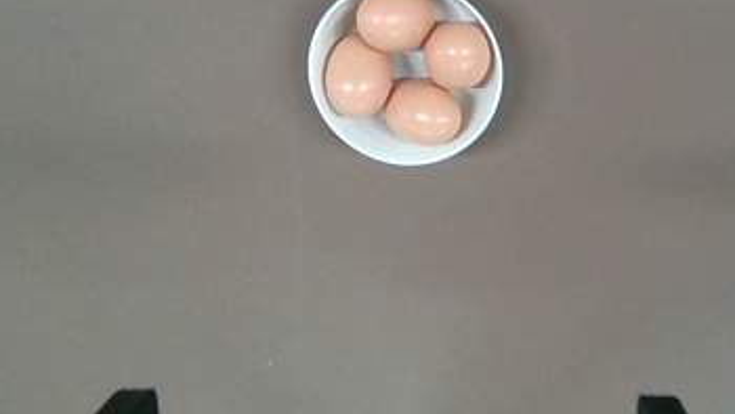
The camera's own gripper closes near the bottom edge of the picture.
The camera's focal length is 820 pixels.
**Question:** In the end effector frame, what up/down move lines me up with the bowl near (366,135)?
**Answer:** up by 6 millimetres

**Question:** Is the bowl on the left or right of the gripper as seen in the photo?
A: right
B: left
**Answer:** B

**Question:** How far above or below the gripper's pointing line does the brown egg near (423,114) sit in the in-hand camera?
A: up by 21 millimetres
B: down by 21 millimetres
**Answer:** A

